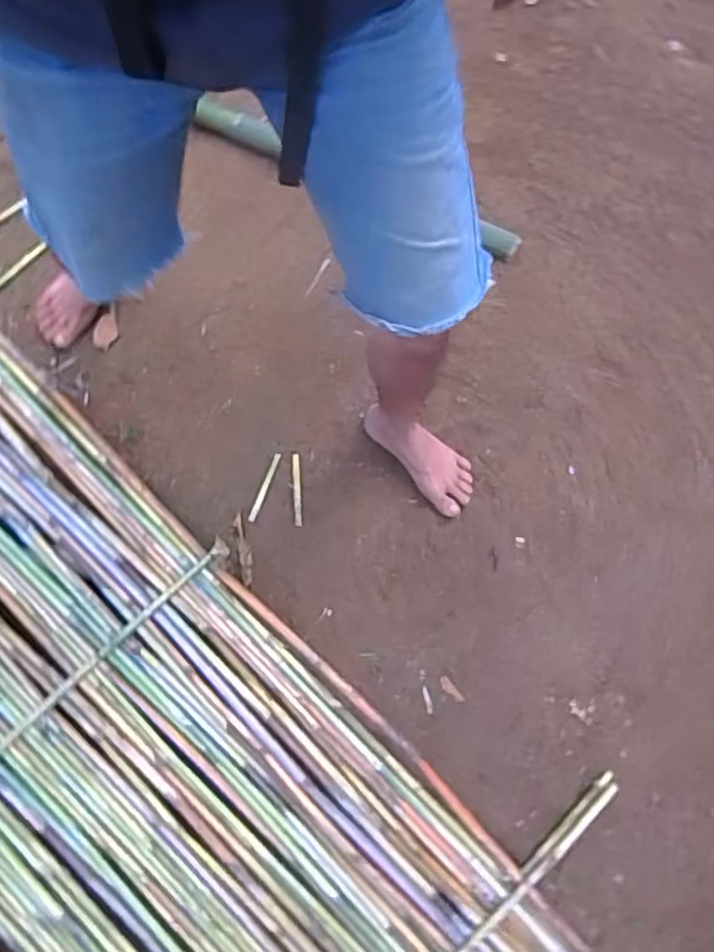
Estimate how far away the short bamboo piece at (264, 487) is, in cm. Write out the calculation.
Edges: (279, 452), (250, 523)
Real size ≈ 13.4 cm
Size in the image = √((279 - 250)² + (523 - 452)²) = 77 px
Focal length ≈ 660 px
Distance = focal length · real size / size in the image = 660 · 13.4 / 77 = 114.9 cm
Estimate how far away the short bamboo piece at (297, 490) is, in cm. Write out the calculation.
Edges: (295, 452), (298, 527)
Real size ≈ 13.2 cm
Size in the image = √((298 - 295)² + (527 - 452)²) = 75 px
Distance = focal length · real size / size in the image = 660 · 13.2 / 75 = 116.2 cm
